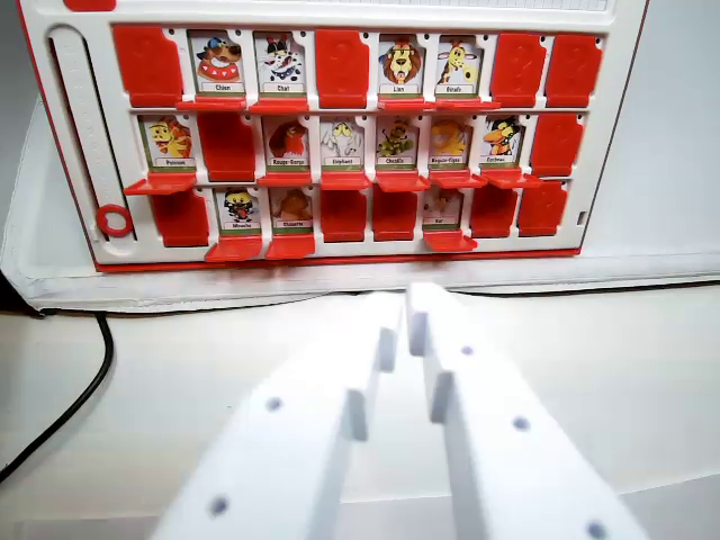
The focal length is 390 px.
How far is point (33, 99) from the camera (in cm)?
27.4
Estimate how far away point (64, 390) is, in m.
0.233
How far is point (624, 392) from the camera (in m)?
0.260
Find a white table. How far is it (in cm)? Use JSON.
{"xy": [630, 371], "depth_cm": 26.5}
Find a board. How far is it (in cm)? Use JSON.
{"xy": [338, 135], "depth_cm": 22.6}
